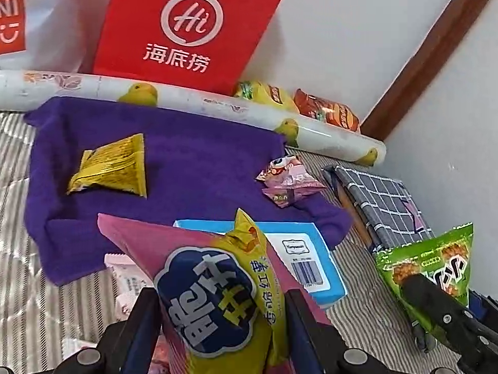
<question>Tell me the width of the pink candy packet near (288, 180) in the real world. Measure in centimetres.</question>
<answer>roughly 6.0 cm</answer>
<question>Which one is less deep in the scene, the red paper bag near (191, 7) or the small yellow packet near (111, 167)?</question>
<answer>the small yellow packet</answer>
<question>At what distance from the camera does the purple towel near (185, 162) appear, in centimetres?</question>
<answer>roughly 40.3 cm</answer>
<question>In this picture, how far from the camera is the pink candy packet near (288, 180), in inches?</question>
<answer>roughly 15.2 in</answer>
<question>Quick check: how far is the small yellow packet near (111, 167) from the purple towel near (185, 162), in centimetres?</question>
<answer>roughly 12.9 cm</answer>
